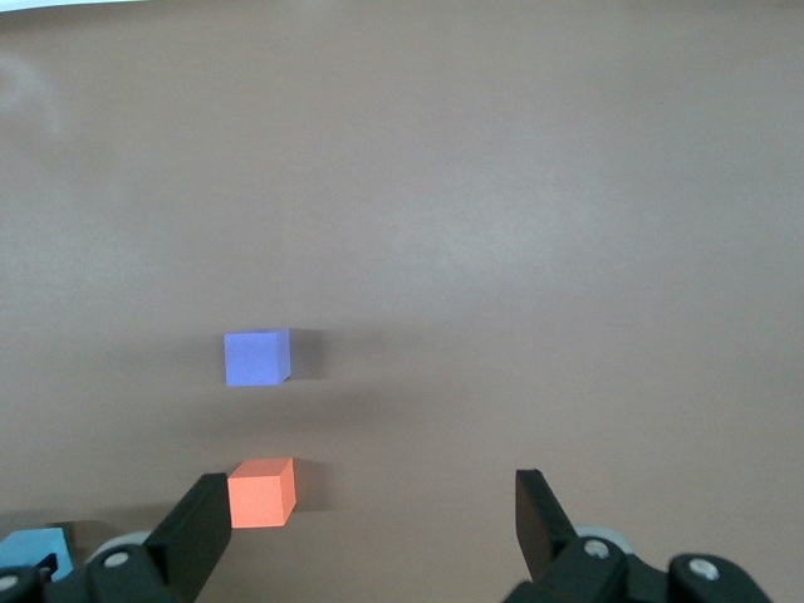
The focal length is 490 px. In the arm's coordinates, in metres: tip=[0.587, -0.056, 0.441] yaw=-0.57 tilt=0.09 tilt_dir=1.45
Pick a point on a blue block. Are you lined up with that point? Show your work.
Blue block: pixel (258, 354)
Spot straight below the gripper: (406, 337)
Error right in the image ≈ -0.168 m
Error up in the image ≈ -0.012 m
Image right, in the arm's axes = (cos(yaw), sin(yaw)) = (cos(-0.57), sin(-0.57)) = (0.842, -0.540)
Image up, in the arm's axes = (-sin(yaw), cos(yaw)) = (0.540, 0.842)
Move = error right × image right + error up × image up = -0.168 × (0.842, -0.540) + (-0.012) × (0.540, 0.842) = (-0.148, 0.081) m
New position = tip + move = (0.587, -0.056) + (-0.148, 0.081) = (0.439, 0.025) m
Distance to move = √((-0.148)² + 0.081²) = 0.169 m
Lined up (within 0.02 m)? 0.169 ≥ 0.02, so no
